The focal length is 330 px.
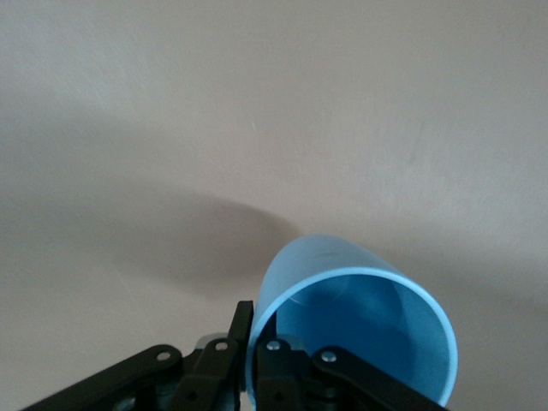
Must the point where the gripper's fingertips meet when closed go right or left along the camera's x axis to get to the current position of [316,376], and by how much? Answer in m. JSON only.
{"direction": "right", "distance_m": 0.023}

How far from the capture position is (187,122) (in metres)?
0.244

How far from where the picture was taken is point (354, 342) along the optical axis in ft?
0.589

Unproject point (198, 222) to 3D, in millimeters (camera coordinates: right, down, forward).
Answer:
(-60, 10, 256)

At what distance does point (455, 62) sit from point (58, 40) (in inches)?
11.36

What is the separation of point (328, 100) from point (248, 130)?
6.4 cm

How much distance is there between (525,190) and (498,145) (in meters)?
0.044

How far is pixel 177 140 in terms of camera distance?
0.805 feet

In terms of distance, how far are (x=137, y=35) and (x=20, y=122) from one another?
0.342 feet

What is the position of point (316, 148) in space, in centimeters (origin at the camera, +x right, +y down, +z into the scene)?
(3.0, -4.6, 25.3)

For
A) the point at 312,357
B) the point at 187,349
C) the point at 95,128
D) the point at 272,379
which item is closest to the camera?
the point at 272,379

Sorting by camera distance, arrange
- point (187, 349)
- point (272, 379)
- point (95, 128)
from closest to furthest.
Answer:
point (272, 379), point (95, 128), point (187, 349)

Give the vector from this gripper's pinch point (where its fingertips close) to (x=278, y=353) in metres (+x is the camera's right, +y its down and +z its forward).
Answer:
(0.011, -0.012, -0.049)

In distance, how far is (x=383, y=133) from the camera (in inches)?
10.02

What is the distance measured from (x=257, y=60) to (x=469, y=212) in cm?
20.6

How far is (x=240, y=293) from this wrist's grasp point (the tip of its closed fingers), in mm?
105

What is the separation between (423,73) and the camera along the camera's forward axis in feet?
0.818

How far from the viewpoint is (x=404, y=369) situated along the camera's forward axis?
0.480ft

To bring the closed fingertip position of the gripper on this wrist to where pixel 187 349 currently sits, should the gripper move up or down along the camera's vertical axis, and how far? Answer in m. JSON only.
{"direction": "down", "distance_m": 0.053}

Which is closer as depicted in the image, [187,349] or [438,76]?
[438,76]

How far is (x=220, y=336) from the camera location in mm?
130

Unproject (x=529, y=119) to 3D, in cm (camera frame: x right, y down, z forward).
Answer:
(20.0, -7.1, 26.0)

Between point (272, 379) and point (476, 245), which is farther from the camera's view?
point (476, 245)

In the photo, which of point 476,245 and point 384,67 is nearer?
point 384,67

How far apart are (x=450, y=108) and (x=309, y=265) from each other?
0.196 m

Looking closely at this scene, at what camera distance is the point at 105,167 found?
0.245 metres

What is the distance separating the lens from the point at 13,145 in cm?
23.8
